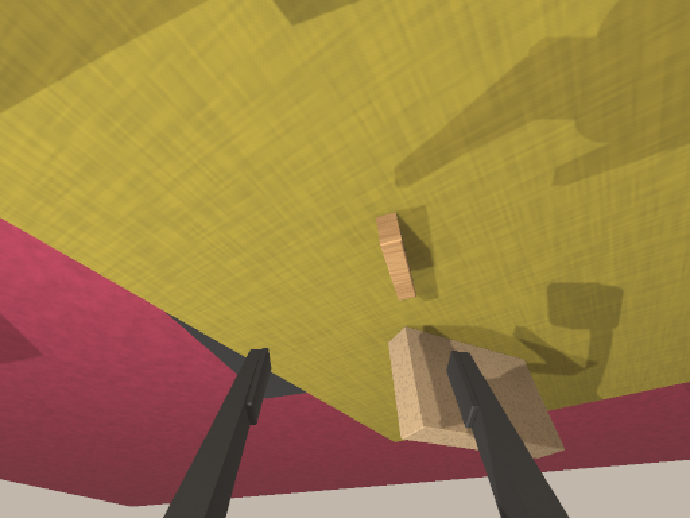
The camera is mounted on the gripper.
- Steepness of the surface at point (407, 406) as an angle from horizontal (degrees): 90 deg
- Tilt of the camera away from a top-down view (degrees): 44 deg
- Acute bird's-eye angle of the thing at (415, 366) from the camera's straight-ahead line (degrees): 63 deg
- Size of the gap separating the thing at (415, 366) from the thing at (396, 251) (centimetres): 6.8 cm
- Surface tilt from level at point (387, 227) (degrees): 90 deg
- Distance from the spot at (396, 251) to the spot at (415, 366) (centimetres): 11.4 cm
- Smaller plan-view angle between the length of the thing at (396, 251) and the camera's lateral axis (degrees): 72 deg
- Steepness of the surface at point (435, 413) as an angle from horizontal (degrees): 90 deg
